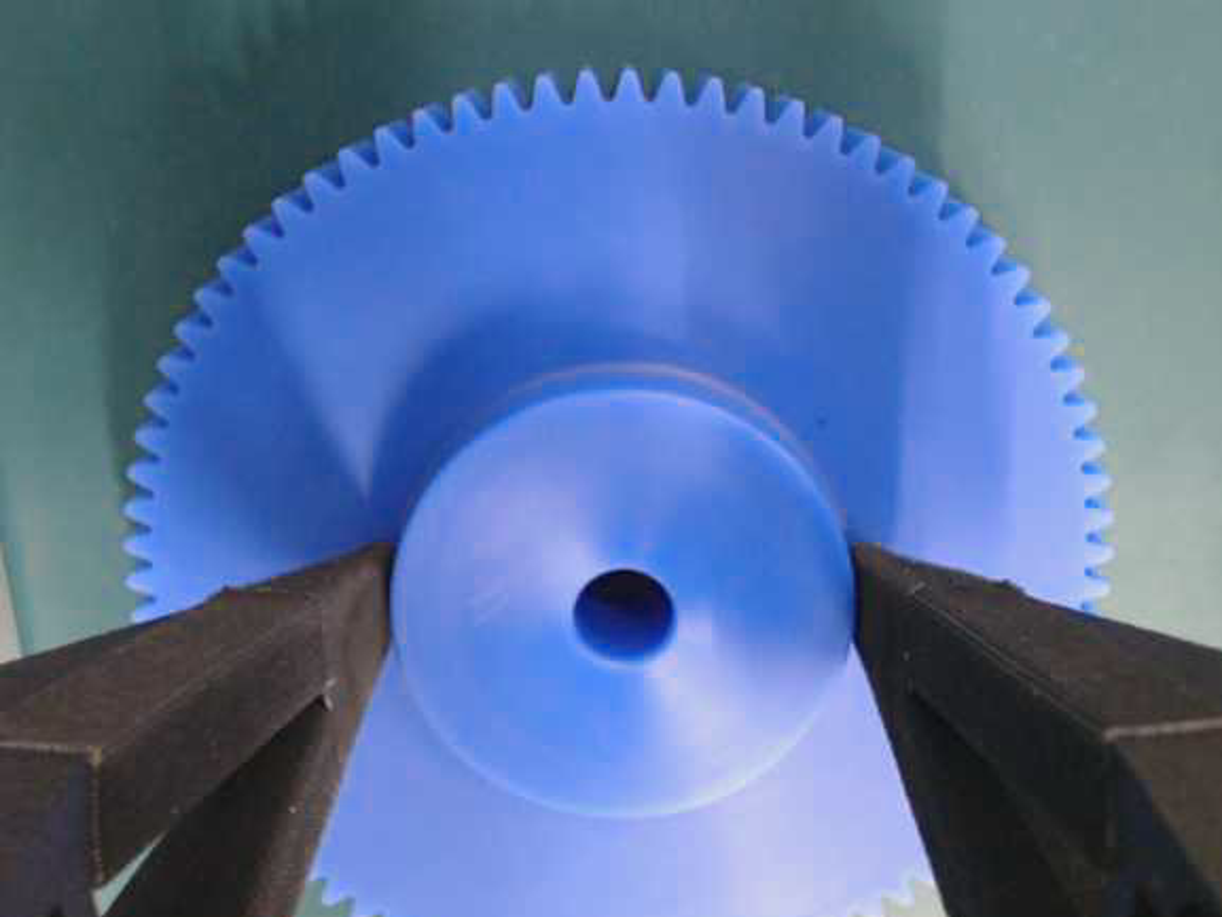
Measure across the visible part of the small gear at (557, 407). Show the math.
Actual size ≈ 12.6 cm
Opposite edges: (375, 135), (883, 894)
Size in the image = √((883 - 375)² + (894 - 135)²) = 913 px
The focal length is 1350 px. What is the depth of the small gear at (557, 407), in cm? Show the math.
Distance = focal length × actual size / size in the image = 1350 × 12.6 / 913 = 18.6 cm
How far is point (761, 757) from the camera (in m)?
0.185
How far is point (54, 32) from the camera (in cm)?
17.0
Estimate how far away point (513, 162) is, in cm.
16.5
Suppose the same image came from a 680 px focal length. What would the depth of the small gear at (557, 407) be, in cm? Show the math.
Distance = focal length × actual size / size in the image = 680 × 12.6 / 913 = 9.4 cm
